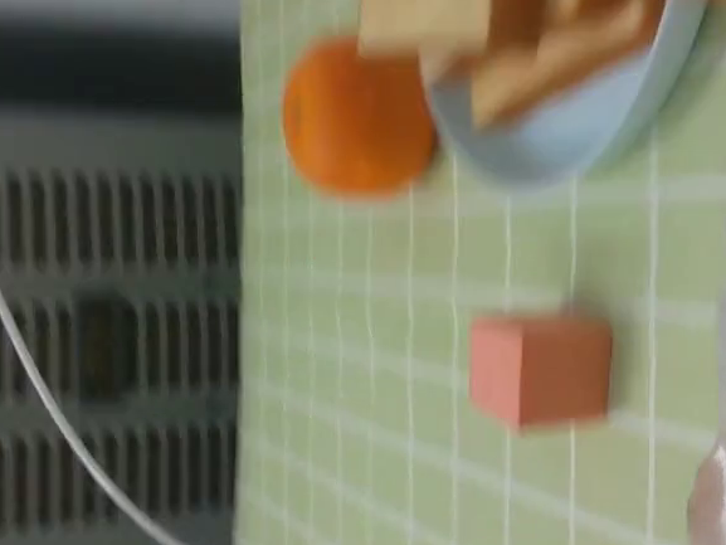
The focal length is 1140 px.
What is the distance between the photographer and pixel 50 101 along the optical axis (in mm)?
1068

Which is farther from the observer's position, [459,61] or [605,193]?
[459,61]

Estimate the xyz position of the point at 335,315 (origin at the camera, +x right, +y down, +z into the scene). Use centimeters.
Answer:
(-1.5, 2.3, 62.8)

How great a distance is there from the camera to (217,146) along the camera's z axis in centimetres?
100.5

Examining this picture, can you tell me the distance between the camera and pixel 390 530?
55.5 cm

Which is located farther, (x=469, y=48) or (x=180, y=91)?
(x=180, y=91)

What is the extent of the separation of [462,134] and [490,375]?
10.3 centimetres

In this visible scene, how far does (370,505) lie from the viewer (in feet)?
1.90

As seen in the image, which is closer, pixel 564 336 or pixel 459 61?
pixel 564 336

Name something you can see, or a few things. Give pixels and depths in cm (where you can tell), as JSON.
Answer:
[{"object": "light-blue plate", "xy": [558, 131], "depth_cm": 39.8}, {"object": "salmon cube", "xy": [539, 366], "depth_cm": 36.5}, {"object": "orange fruit", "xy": [350, 121], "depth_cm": 48.2}, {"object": "green checked cloth", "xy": [405, 504], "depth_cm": 53.7}, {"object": "thin white cable", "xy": [15, 340]}]

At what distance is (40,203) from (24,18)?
14.8 centimetres

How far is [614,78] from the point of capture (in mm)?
370

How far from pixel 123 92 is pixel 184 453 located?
13.14 inches

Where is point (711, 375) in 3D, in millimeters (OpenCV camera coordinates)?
(102, 30, 325)

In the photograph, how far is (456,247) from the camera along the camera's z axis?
1.597ft

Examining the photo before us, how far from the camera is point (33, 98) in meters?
1.06

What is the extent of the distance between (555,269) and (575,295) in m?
0.02

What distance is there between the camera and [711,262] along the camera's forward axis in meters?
0.33
